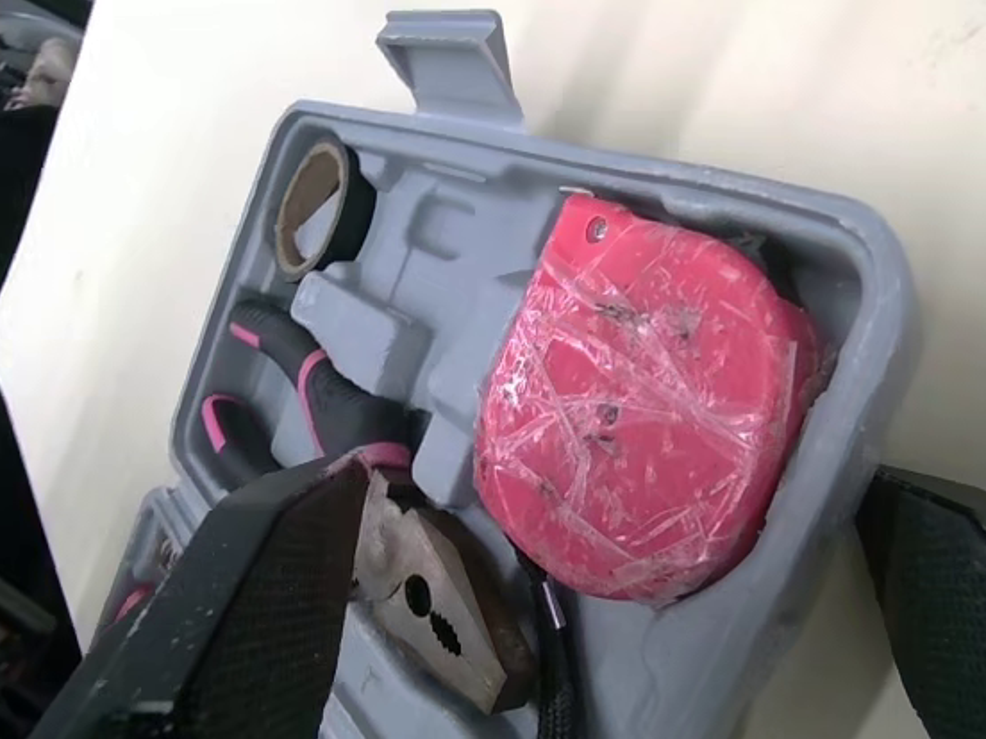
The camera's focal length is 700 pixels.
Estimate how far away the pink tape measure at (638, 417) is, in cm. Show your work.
True size ≈ 5.1 cm
Opposite edges: (569, 586), (712, 238)
Size in the image = √((712 - 569)² + (586 - 238)²) = 376 px
Distance = focal length · true size / size in the image = 700 · 5.1 / 376 = 9.5 cm
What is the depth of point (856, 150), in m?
0.104
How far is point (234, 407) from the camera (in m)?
0.207
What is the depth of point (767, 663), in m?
0.091
